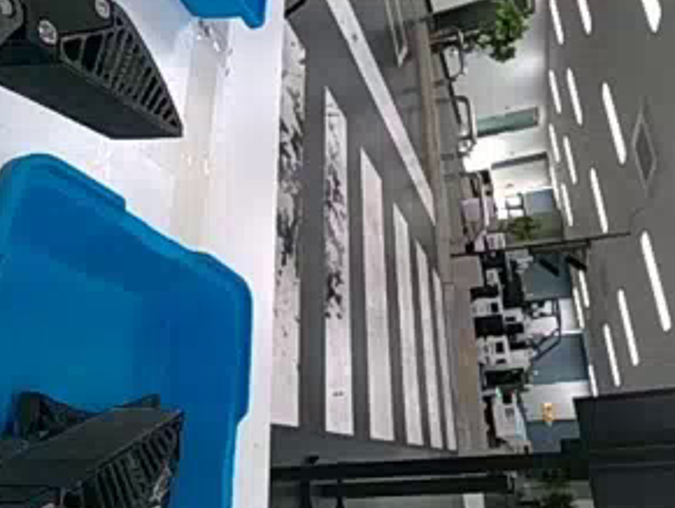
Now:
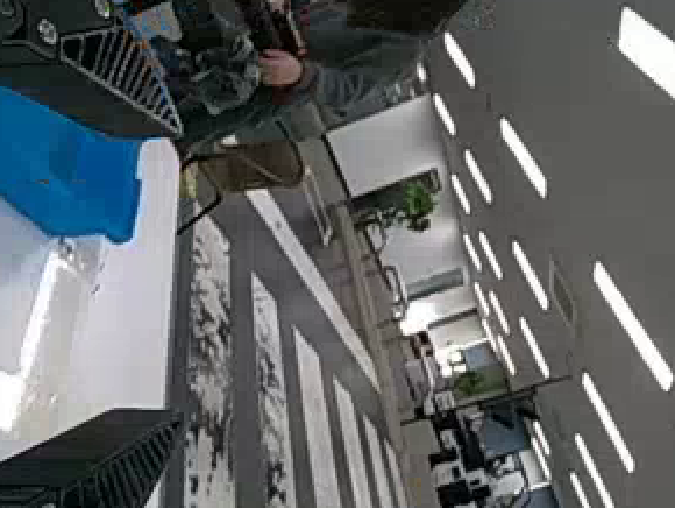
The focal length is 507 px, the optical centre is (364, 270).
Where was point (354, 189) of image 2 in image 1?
[437, 3]
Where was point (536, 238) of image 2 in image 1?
[631, 82]
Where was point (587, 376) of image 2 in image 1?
[647, 236]
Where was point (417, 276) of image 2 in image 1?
[491, 111]
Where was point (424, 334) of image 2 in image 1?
[487, 173]
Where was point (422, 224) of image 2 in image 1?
[506, 53]
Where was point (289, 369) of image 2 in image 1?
[353, 188]
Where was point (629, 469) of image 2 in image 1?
[665, 328]
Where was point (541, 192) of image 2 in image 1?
[652, 24]
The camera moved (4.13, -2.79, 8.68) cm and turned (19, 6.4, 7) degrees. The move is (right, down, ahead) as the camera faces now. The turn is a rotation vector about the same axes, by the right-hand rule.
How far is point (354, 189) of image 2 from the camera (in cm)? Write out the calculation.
Same point in image 1: (437, 3)
Lens distortion: small
Corrected for the turn = (437, 3) rotated by (-19, -6.4, -7) degrees = (355, 190)
Shift in x = 355 - 354 = 1 px, too small to triangulate
Depth: about 945.4 cm
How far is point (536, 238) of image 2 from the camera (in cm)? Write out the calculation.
Same point in image 1: (631, 82)
Lens distortion: small
Corrected for the turn = (631, 82) rotated by (-19, -6.4, -7) degrees = (535, 238)
Shift in x = 535 - 536 = -1 px, too small to triangulate
Depth: about 676.2 cm
